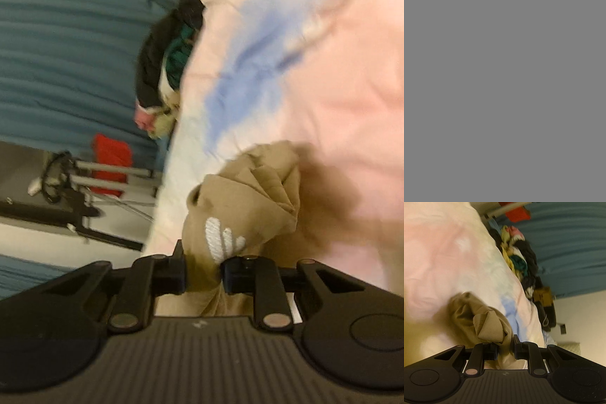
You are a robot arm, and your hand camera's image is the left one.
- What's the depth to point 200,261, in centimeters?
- 11.7cm
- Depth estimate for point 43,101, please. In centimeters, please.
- 122.5cm
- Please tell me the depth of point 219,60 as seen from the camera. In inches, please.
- 16.4in
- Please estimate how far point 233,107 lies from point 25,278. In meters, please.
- 1.923m
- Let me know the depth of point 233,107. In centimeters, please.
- 36.5cm
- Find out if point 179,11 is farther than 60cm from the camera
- Yes
